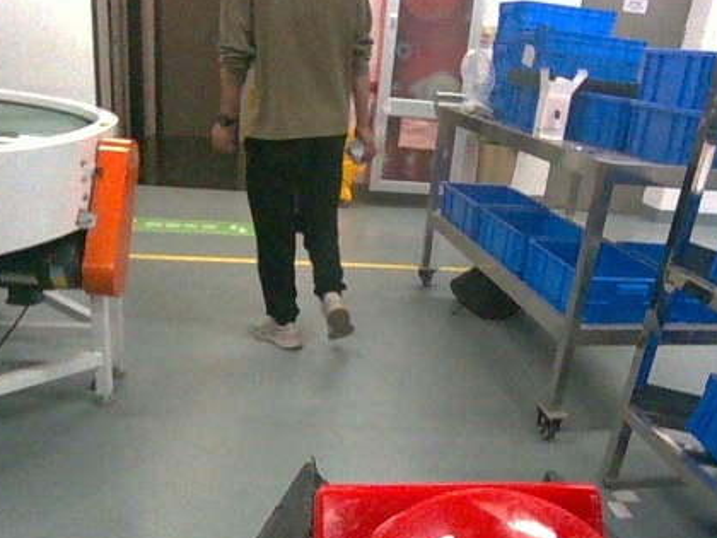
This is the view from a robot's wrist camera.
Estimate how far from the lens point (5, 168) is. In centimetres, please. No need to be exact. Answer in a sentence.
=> The estimated depth of point (5, 168) from the camera is 157 cm.
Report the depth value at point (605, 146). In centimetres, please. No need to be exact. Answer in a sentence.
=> Looking through the camera, point (605, 146) is about 242 cm away.
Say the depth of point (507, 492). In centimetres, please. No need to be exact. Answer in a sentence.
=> Point (507, 492) lies at roughly 7 cm from the camera.
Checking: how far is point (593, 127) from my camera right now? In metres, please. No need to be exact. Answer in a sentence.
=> Relative to the camera, point (593, 127) sits at a depth of 2.47 m.
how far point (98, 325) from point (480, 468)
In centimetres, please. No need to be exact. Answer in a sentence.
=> The 3D distance between point (98, 325) and point (480, 468) comes to 124 cm.
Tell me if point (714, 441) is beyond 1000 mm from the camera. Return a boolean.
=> true
